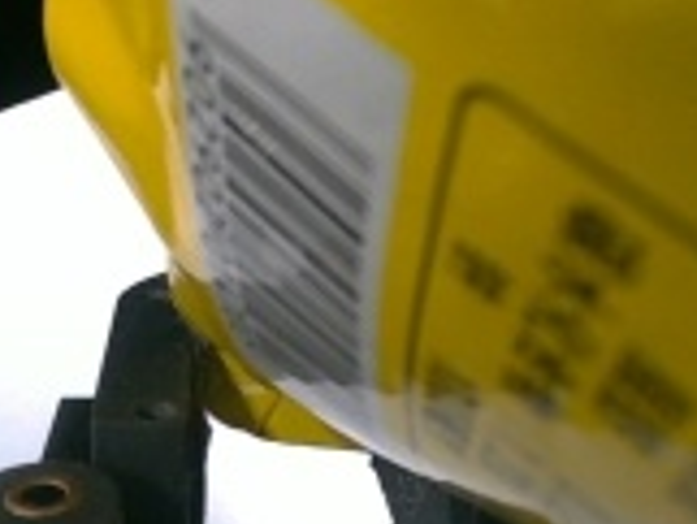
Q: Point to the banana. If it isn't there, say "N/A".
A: N/A
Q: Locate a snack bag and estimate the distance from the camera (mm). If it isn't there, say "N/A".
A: (x=694, y=175), 44 mm
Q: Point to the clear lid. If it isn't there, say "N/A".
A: N/A
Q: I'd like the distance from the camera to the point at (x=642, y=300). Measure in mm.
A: 48 mm
